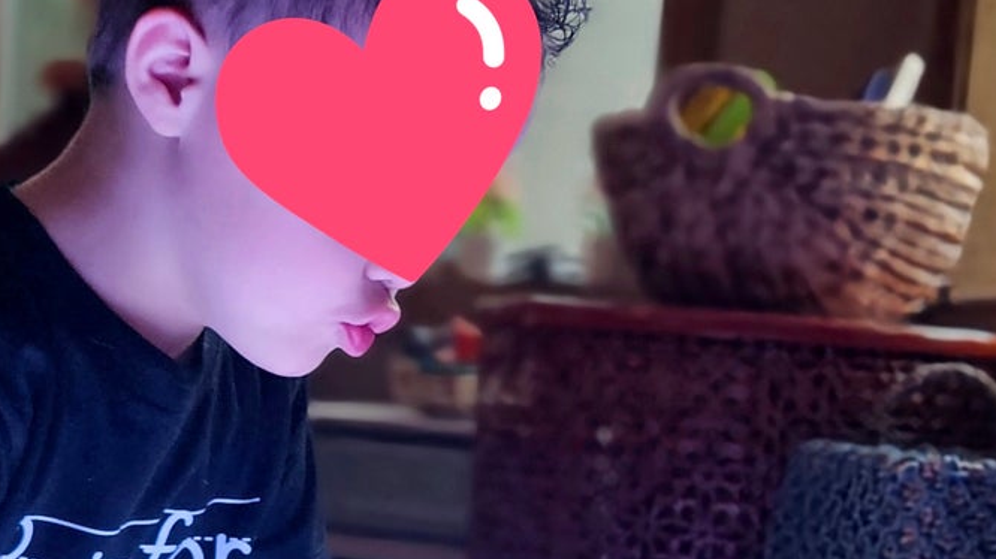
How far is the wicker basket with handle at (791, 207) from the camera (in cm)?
183.3
